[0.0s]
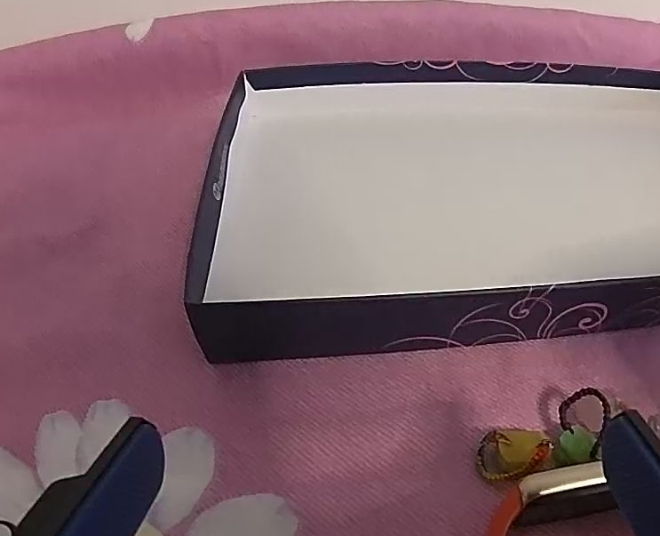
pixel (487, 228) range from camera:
0.242 metres.
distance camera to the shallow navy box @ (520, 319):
0.185 metres.
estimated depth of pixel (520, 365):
0.189 metres.
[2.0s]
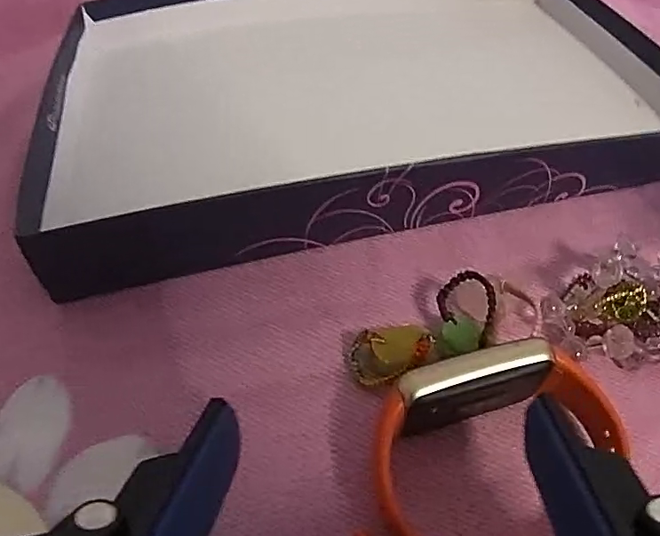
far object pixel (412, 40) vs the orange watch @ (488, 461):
Pixel (412, 40).
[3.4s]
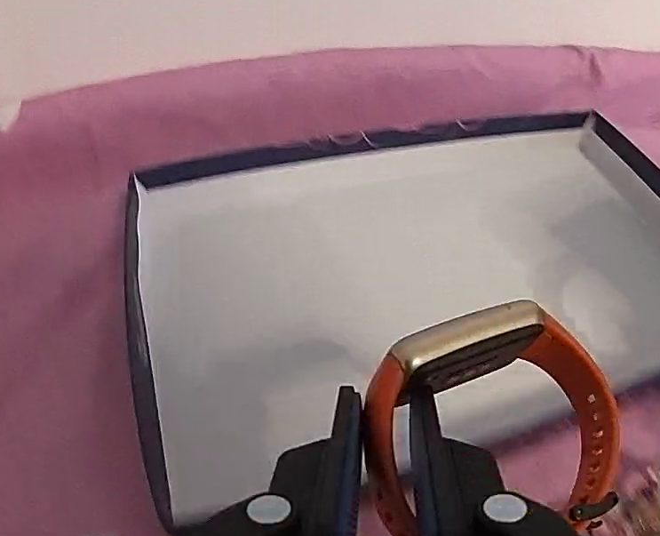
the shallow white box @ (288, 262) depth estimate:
0.267 metres.
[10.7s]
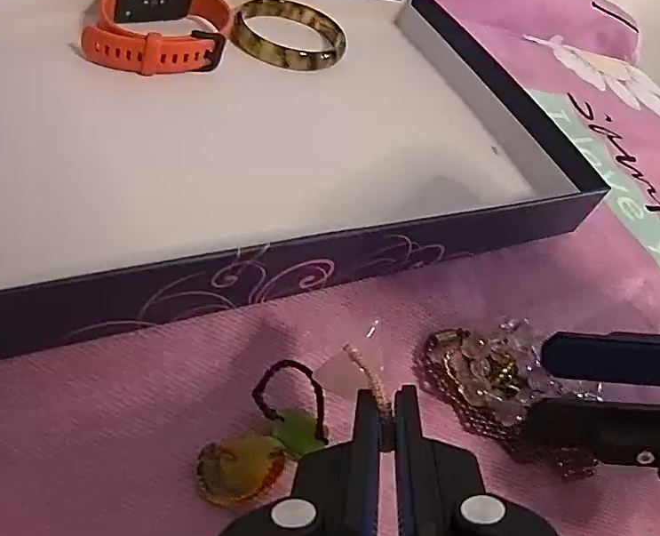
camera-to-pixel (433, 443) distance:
0.098 metres.
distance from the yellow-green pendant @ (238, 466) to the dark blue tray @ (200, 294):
0.049 metres.
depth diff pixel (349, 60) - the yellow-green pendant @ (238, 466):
0.153 metres.
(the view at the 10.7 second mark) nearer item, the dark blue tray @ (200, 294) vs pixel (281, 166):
The dark blue tray @ (200, 294).
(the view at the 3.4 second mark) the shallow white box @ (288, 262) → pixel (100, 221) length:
0.117 metres.
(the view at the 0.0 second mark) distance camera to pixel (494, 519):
0.134 metres.
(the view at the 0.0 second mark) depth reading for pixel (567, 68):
0.307 metres.
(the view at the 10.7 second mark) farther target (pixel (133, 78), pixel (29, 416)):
Pixel (133, 78).
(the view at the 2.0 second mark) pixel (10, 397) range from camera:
0.145 metres.
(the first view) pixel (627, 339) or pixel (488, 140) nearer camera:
Pixel (627, 339).
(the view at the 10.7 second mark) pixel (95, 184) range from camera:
0.174 metres.
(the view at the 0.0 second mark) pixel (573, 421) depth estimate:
0.170 metres.
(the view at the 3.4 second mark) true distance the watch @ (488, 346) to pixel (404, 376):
0.022 metres.
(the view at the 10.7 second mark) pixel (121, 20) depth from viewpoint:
0.234 metres.
